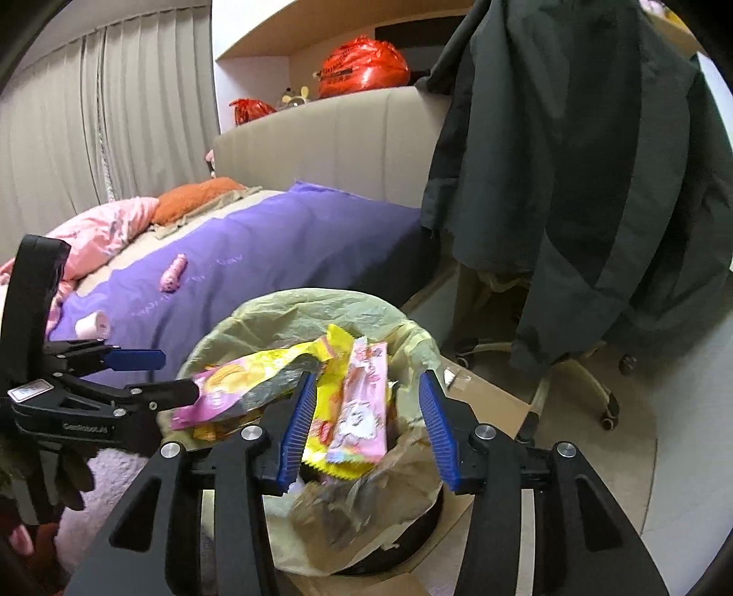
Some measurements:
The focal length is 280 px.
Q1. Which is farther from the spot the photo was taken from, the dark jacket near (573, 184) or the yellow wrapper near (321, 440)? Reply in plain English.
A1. the dark jacket

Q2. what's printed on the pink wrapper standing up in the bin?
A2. it has a white cartoon character printed on it.

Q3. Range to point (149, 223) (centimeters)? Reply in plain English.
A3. Estimated at 89.4 centimeters.

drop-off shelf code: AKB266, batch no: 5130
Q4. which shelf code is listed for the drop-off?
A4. the drop-off shelf code is AKB266.

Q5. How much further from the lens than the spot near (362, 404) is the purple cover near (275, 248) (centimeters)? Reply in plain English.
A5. 33.8 centimeters.

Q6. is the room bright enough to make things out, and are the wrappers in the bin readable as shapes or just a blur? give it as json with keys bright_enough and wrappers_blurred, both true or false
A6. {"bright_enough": true, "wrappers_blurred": false}

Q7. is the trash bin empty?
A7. no, there are wrappers in it.

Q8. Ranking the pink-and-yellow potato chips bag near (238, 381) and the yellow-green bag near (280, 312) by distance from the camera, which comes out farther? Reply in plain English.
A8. the yellow-green bag

